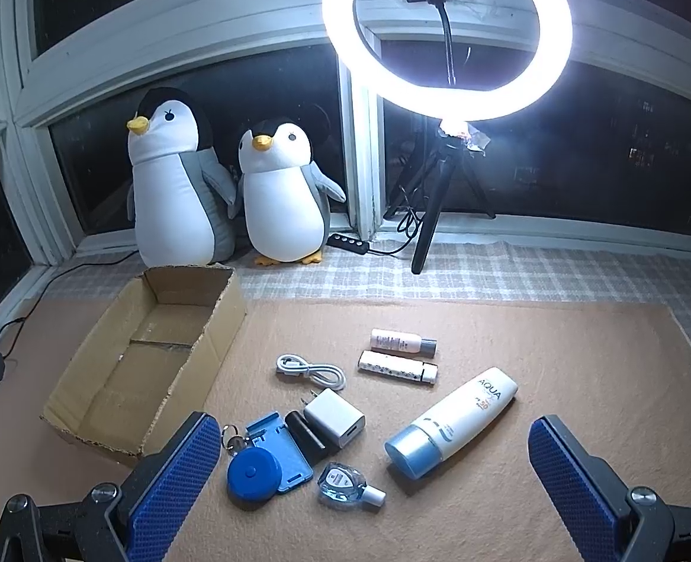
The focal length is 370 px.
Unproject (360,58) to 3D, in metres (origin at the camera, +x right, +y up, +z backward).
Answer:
(0.012, 0.257, -0.367)

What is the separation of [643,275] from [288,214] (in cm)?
58.0

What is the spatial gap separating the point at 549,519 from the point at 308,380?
0.274 m

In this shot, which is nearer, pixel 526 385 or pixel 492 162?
pixel 526 385

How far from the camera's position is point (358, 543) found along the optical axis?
0.233 meters

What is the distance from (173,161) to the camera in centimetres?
46.7

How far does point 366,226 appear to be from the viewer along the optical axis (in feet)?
1.896

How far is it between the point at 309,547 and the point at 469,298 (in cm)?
35.1

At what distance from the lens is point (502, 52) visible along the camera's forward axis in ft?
1.316

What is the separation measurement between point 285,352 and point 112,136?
55.6 cm

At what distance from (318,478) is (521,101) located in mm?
433

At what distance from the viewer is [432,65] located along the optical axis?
0.435 metres

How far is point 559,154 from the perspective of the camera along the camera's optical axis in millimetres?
506

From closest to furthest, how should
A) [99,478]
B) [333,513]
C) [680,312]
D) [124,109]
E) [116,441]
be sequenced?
[333,513] → [99,478] → [116,441] → [680,312] → [124,109]

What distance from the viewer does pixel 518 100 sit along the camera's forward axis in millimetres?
337

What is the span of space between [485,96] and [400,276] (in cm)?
26.6

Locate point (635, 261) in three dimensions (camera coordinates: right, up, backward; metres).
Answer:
(0.508, 0.046, -0.498)

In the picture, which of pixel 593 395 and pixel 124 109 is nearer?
pixel 593 395

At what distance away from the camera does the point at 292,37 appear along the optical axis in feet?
1.381

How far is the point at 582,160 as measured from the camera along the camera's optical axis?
50.3 centimetres

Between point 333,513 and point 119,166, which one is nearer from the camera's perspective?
point 333,513

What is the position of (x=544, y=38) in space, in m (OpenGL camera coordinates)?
(0.189, 0.247, -0.266)

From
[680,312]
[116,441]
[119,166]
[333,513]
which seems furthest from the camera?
[119,166]
